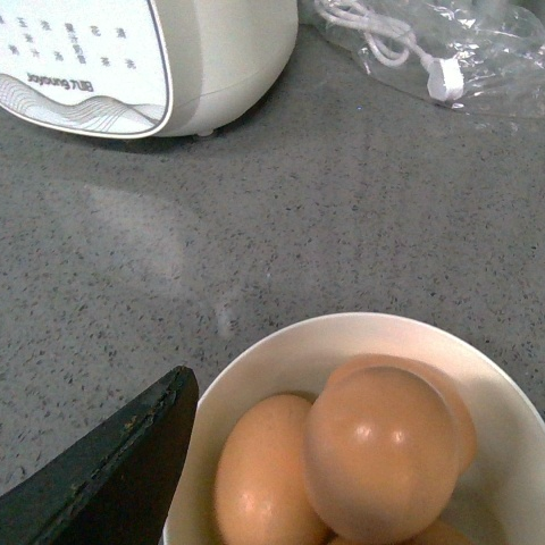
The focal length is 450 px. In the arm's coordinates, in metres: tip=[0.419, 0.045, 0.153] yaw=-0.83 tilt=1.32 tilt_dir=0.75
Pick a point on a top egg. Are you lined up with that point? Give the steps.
Top egg: at (369, 466)
Going straight down, the gripper lands at: (371, 396)
Error right in the picture ≈ -0.001 m
Error up in the picture ≈ -0.013 m
Picture right, in the arm's axes = (cos(yaw), sin(yaw)) = (cos(-0.83), sin(-0.83)) = (0.675, -0.738)
Picture up, in the arm's axes = (-sin(yaw), cos(yaw)) = (0.738, 0.675)
Move = error right × picture right + error up × picture up = -0.001 × (0.675, -0.738) + (-0.013) × (0.738, 0.675) = (-0.010, -0.008) m
New position = tip + move = (0.419, 0.045) + (-0.010, -0.008) = (0.409, 0.037) m
Distance to move = √((-0.010)² + (-0.008)²) = 0.013 m
Lined up (within 0.02 m)? 0.013 < 0.02, so yes
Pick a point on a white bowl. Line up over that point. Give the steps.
White bowl: at (302, 346)
Going straight down, the gripper lands at: (371, 396)
Error right in the picture ≈ -0.020 m
Error up in the picture ≈ 0.044 m
Picture right, in the arm's axes = (cos(yaw), sin(yaw)) = (cos(-0.83), sin(-0.83)) = (0.675, -0.738)
Picture up, in the arm's axes = (-sin(yaw), cos(yaw)) = (0.738, 0.675)
Move = error right × picture right + error up × picture up = -0.020 × (0.675, -0.738) + 0.044 × (0.738, 0.675) = (0.019, 0.044) m
New position = tip + move = (0.419, 0.045) + (0.019, 0.044) = (0.438, 0.089) m
Distance to move = √(0.019² + 0.044²) = 0.048 m
Lined up before the move (within 0.02 m)? 0.048 ≥ 0.02, so no
